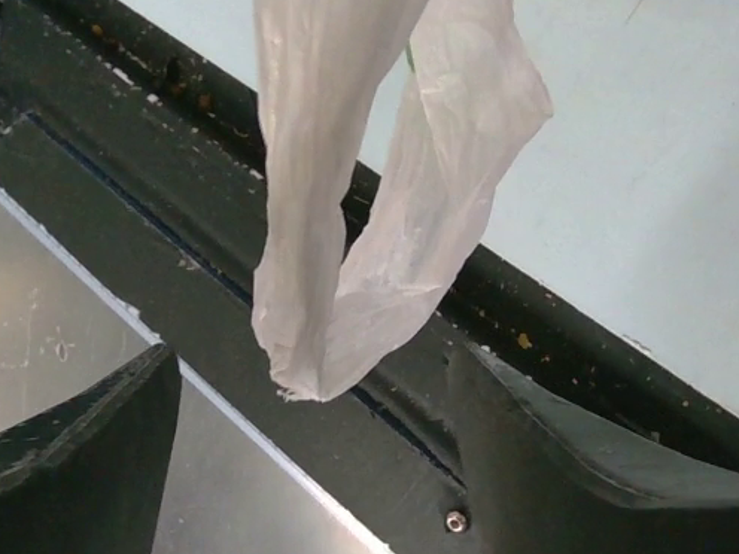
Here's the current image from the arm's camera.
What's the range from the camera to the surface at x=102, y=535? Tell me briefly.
Looks like 91 mm.
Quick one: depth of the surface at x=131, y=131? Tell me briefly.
Depth: 338 mm.
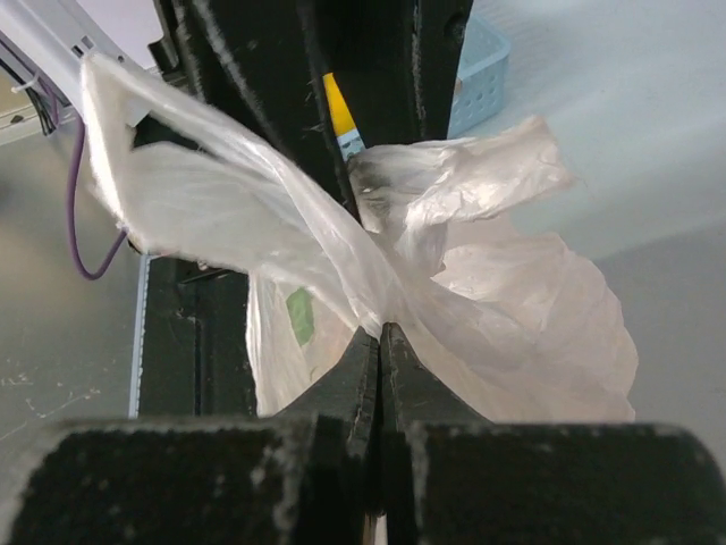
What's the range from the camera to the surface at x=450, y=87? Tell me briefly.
Looks like 134 mm.
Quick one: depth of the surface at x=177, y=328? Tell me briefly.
Depth: 490 mm.
